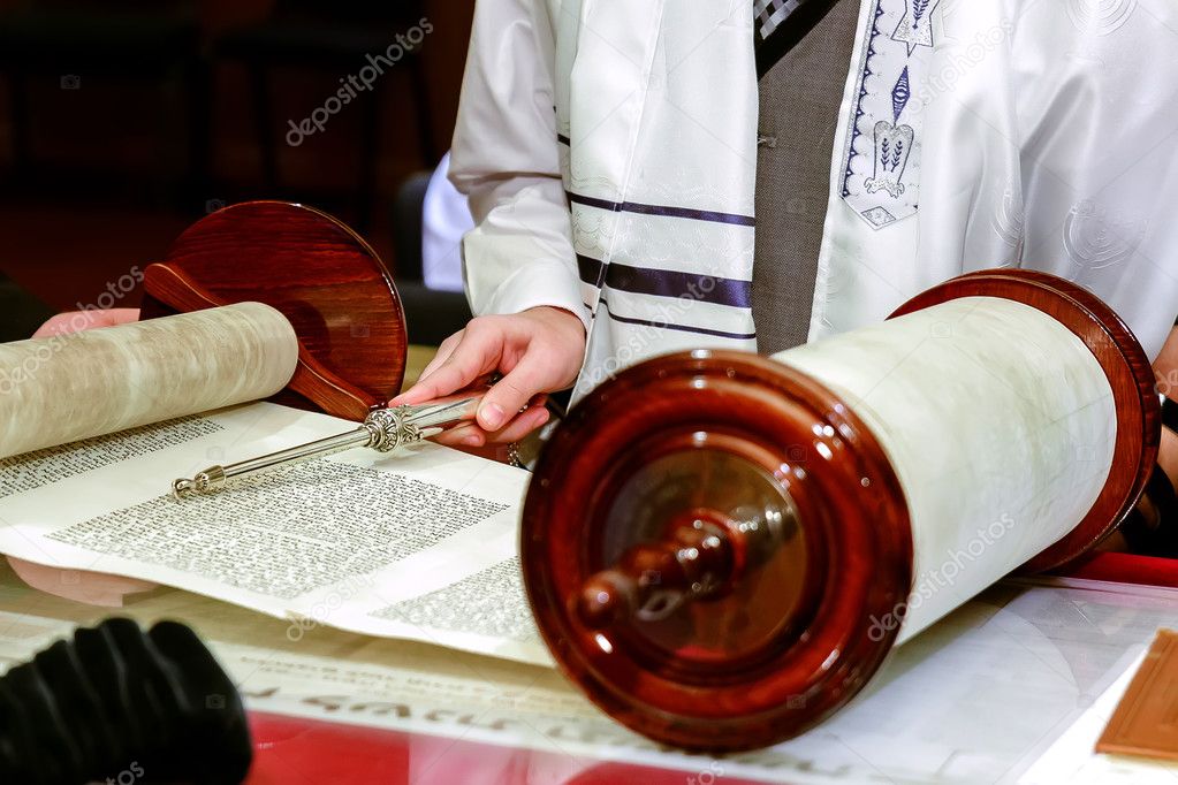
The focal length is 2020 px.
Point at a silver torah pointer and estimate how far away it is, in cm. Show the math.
Location: (365, 434)
Opposite edges: (172, 490), (480, 399)
Size in pixels = sqrt((480 - 172)**2 + (490 - 399)**2) = 321 px
Physical size ~ 23.2 cm
Distance from the camera = focal length * physical size / size in pixels = 2020 * 23.2 / 321 = 146.0 cm
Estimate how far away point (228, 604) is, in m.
1.25
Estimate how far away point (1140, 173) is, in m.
1.68
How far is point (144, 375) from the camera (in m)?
1.45
